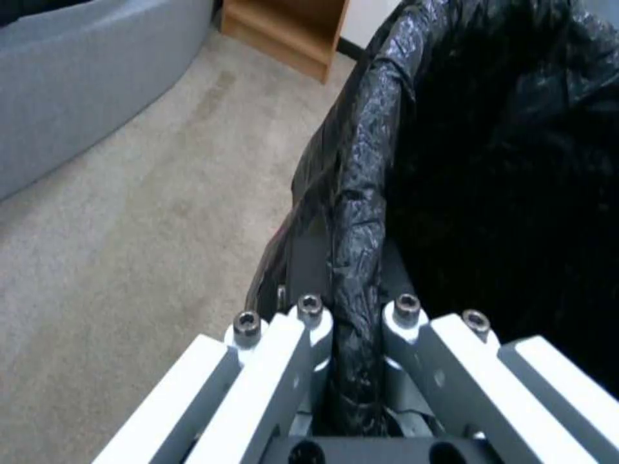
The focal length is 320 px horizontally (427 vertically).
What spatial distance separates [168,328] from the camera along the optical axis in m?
0.469

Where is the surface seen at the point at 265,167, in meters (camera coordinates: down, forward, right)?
(-0.112, 0.761, -0.108)

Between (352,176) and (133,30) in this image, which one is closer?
(352,176)

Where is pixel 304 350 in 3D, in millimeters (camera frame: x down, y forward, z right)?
(24, 82, -1)

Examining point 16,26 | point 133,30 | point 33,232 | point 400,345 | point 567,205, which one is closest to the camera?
point 400,345

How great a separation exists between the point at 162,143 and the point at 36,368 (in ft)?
1.330

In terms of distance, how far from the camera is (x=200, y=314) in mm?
500

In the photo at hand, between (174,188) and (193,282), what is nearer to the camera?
(193,282)

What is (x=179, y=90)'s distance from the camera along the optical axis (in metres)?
0.816

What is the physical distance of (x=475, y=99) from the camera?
0.171 m

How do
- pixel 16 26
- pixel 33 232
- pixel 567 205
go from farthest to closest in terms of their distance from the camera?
pixel 33 232 → pixel 16 26 → pixel 567 205

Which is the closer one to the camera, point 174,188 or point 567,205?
point 567,205

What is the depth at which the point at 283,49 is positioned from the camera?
1101 millimetres

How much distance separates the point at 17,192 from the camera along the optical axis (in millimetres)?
499

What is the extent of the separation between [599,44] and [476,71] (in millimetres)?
53

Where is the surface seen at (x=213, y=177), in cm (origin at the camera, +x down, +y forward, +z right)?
(-8.5, 68.2, -21.0)

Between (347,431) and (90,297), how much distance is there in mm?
495

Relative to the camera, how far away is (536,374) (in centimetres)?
6.9

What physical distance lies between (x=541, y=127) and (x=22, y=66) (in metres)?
0.610

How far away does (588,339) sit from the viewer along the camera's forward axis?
20.1cm

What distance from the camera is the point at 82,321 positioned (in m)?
0.432

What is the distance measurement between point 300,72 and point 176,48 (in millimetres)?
467
